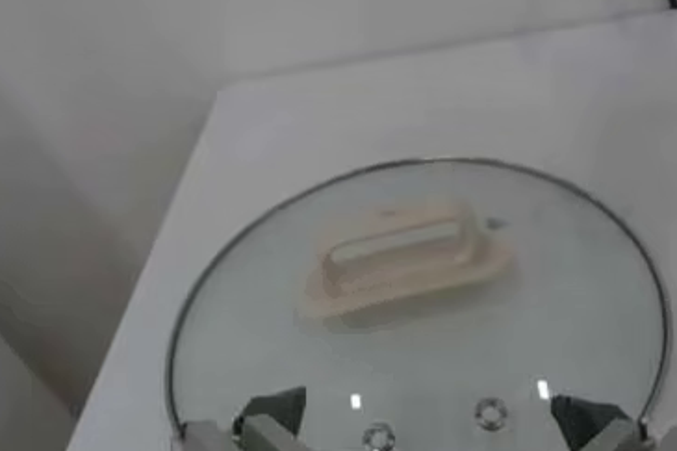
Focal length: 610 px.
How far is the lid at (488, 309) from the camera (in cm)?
35.8
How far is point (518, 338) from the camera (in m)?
0.323
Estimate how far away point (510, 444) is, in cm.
27.8
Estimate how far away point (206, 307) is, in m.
0.380
